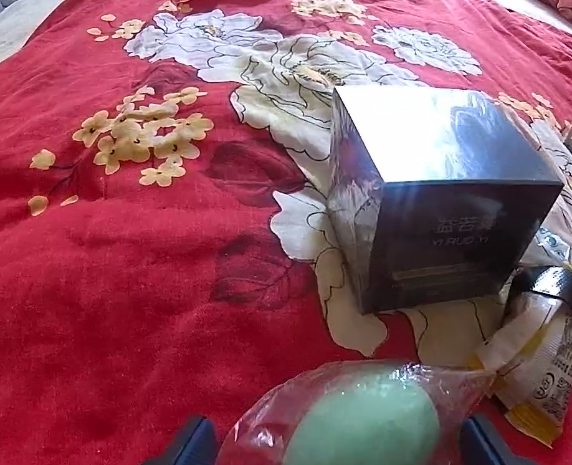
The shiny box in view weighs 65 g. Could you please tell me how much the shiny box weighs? The shiny box weighs 65 g.
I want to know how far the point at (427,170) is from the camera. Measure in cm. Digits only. 11.6
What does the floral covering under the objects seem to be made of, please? It seems to be made of woven fabric.
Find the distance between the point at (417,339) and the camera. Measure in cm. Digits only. 14.8
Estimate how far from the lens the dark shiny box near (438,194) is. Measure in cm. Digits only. 11.5
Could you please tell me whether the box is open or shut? It is shut.
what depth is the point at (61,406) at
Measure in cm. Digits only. 11.8
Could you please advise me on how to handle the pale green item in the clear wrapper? Please grip it gently so that you don't squash it or tear its wrapper.
